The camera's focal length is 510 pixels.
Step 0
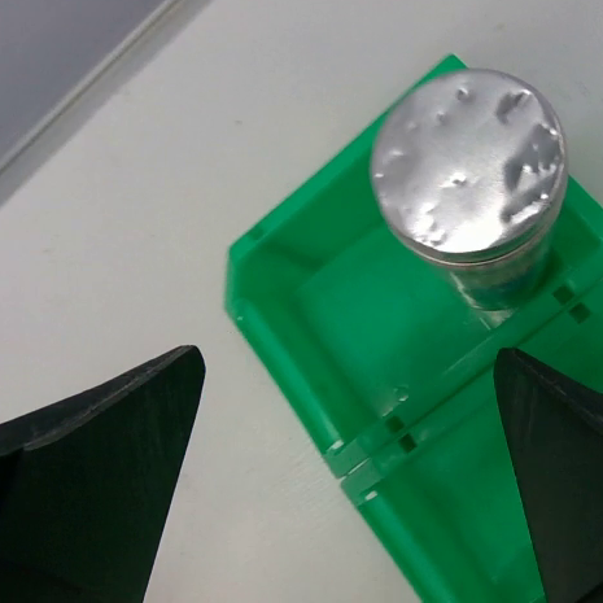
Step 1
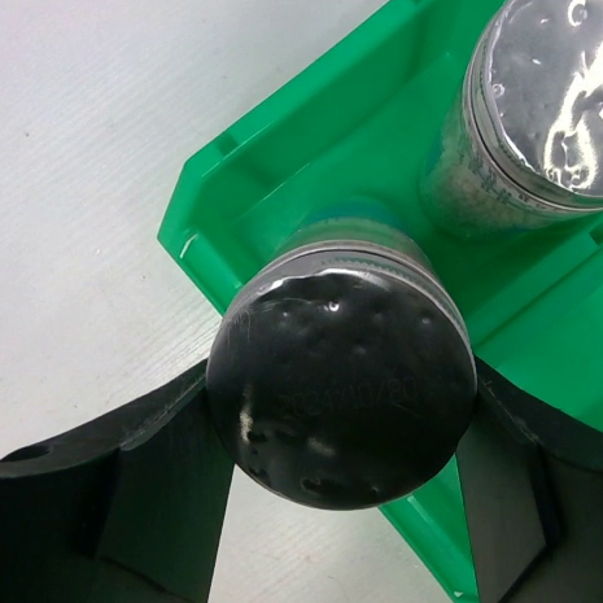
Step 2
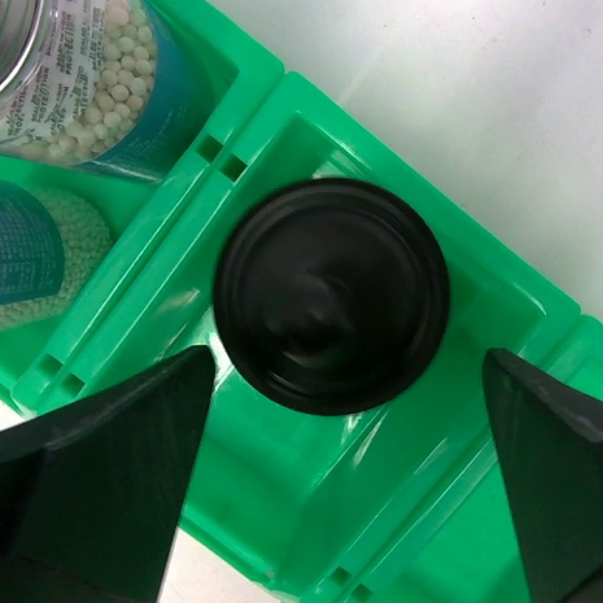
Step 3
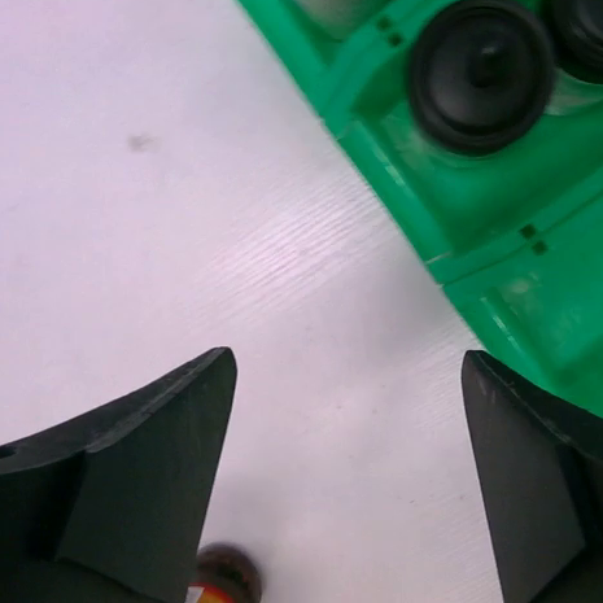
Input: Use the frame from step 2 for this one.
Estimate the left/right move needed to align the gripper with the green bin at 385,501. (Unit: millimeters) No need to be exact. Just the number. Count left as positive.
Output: -12
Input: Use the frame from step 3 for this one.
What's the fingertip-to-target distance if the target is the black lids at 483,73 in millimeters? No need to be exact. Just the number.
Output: 129
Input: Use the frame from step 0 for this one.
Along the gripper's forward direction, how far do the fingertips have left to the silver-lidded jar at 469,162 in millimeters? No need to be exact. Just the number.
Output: 39
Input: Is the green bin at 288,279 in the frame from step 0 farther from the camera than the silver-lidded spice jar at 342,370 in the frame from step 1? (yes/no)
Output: yes
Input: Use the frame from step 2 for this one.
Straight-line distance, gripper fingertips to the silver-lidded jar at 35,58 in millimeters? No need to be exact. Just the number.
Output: 101
